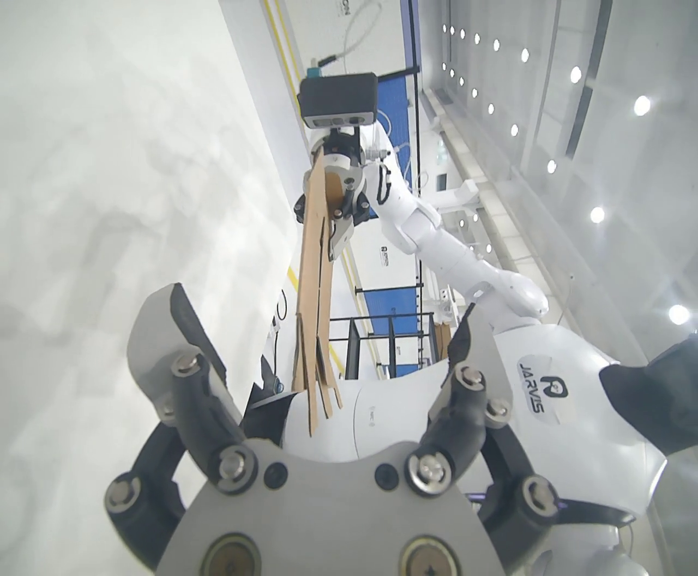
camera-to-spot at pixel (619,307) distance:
3.15 meters
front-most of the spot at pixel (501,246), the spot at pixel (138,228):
the spot at pixel (138,228)
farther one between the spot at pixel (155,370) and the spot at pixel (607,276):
the spot at pixel (607,276)
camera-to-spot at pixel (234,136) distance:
0.46 meters
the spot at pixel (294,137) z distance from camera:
2.44 meters
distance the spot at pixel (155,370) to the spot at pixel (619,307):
4.89 meters
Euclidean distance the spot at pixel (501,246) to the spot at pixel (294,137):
4.49 meters
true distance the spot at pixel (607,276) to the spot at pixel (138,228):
4.92 meters
